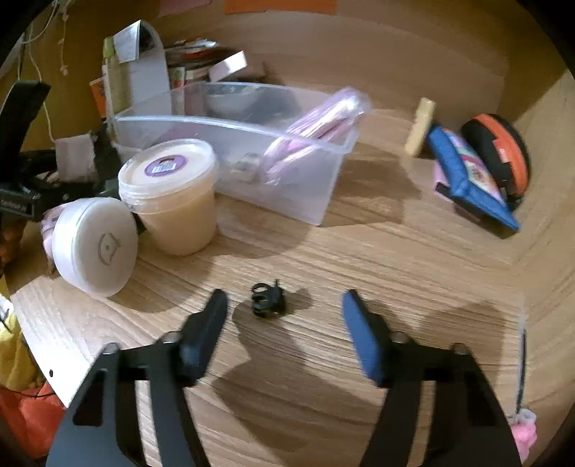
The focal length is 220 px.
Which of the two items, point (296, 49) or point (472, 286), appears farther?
point (296, 49)

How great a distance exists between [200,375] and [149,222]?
9.4 cm

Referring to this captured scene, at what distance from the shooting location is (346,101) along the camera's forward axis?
0.142m

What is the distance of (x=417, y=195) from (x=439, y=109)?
0.200 meters

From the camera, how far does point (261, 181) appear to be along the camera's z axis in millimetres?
169

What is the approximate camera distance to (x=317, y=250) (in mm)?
166

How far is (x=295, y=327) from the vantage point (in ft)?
0.411

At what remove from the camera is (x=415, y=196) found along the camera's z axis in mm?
227

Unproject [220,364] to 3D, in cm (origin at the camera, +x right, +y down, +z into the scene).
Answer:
(-3.5, 7.0, 10.6)

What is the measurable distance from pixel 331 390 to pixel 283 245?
107mm

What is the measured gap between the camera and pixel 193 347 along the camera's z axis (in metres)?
0.067

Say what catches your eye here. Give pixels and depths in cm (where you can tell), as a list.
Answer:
- white lidded tub [95,244]: 9.3 cm
- clear plastic bin [234,144]
- blue pouch [471,172]
- small cream bottle [421,126]: 26.0 cm
- orange-black case [500,151]
- cream tub [173,194]: 10.5 cm

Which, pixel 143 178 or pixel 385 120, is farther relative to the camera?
pixel 385 120

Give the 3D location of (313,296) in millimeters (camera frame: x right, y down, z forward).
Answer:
(19, 37, 140)

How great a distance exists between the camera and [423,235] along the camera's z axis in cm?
18.5

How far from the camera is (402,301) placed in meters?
0.139

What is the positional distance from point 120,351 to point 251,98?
320mm

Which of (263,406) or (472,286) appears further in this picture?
(472,286)
